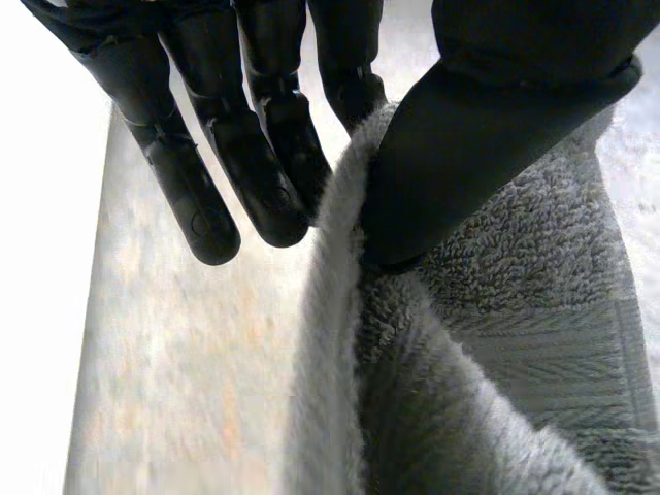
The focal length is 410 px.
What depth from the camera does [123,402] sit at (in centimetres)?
58.7

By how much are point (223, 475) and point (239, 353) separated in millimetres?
168

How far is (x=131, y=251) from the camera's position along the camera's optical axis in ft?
2.348

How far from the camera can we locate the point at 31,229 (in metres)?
0.592

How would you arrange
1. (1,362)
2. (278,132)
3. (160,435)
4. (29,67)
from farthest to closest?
(29,67)
(160,435)
(1,362)
(278,132)

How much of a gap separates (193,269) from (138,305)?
0.104 meters

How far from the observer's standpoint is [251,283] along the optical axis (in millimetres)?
688

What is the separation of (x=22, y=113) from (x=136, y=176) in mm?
213

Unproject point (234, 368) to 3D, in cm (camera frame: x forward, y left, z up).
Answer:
(61.5, 14.7, -17.9)

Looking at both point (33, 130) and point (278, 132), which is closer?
point (278, 132)

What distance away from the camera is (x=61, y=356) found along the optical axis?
1.913 feet

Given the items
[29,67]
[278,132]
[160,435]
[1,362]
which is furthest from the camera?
[29,67]

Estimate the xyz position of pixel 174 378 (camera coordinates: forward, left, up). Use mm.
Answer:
(605, 235, -193)

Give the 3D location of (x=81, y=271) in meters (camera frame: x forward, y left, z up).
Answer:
(0.669, 0.415, -0.035)

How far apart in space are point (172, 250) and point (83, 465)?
13.59 inches

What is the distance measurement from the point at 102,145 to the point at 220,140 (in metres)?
0.820

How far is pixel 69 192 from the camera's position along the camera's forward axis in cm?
68.4

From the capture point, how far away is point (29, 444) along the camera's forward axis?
501mm

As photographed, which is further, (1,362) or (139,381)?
(139,381)

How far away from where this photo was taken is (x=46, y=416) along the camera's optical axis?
53.5 cm

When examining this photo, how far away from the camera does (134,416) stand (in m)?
0.578

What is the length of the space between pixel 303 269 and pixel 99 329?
1.119 ft

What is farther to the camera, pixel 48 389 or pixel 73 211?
pixel 73 211
